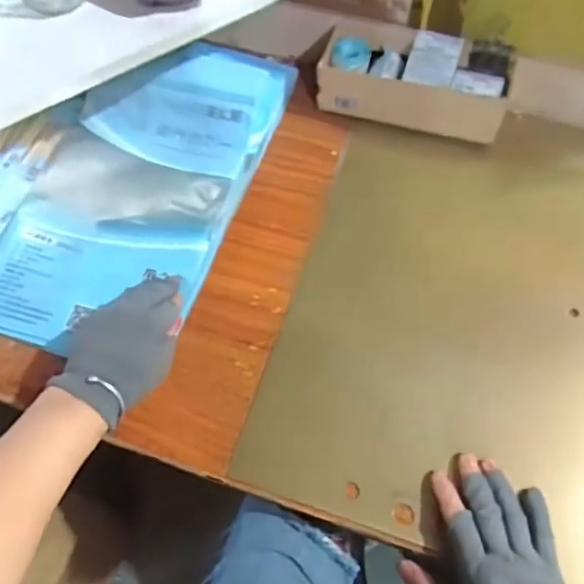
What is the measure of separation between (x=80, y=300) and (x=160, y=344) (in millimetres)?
123

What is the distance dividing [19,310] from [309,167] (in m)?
0.334

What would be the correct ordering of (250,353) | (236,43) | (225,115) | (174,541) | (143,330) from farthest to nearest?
(174,541) > (236,43) > (225,115) > (250,353) > (143,330)

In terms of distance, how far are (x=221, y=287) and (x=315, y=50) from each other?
0.310 metres

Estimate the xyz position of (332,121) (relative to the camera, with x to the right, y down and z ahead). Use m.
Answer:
(0.048, -0.198, 0.663)

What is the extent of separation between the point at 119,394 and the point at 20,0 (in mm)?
416

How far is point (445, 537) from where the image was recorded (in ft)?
1.485

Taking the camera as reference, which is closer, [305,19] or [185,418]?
[185,418]

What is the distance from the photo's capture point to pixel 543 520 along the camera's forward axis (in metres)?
0.457

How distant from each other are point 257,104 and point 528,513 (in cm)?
47.8

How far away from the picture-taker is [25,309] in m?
0.539

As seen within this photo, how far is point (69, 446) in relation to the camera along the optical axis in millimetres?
391

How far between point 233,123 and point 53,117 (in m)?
0.197

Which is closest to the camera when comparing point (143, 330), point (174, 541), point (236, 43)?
point (143, 330)

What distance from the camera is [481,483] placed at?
0.465 m

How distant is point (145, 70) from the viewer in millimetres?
637

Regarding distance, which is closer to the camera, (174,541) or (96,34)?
(96,34)

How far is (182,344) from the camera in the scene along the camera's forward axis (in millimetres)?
533

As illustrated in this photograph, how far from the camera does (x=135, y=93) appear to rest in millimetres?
636

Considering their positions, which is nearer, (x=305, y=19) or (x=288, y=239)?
(x=288, y=239)

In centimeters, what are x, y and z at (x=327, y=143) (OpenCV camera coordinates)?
(4.1, -17.3, 66.7)

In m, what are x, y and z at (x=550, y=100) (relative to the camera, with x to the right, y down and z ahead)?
(0.288, -0.213, 0.636)

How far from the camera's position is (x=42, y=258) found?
56.4cm
